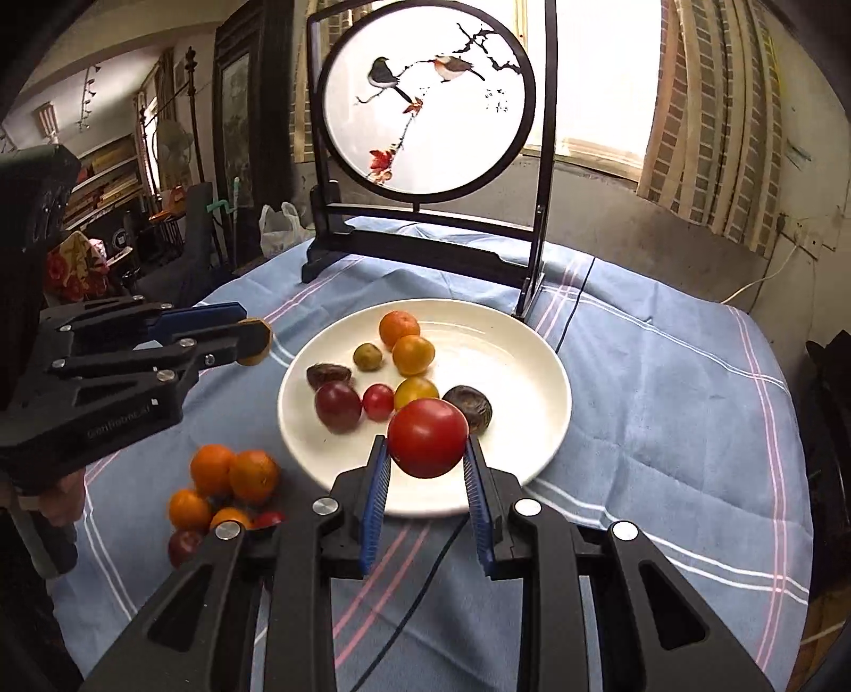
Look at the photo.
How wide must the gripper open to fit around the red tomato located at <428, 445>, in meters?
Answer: I'd estimate 0.029 m.
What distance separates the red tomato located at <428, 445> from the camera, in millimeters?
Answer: 111 mm, roughly.
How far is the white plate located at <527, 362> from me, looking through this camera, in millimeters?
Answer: I'd say 313 mm.
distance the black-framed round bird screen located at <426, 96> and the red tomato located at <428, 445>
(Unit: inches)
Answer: Around 15.8 in, point to point.
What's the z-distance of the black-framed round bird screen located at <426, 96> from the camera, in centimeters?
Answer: About 30.3 cm.
